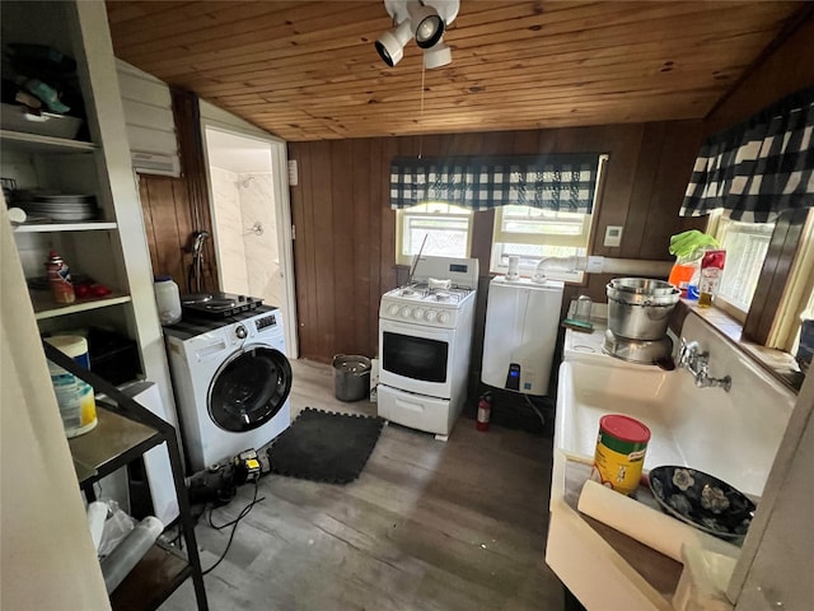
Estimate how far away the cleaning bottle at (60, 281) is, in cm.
139.6
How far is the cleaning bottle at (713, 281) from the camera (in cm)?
159.1
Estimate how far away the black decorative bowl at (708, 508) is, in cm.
70.6
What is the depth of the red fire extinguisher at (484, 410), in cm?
252.0
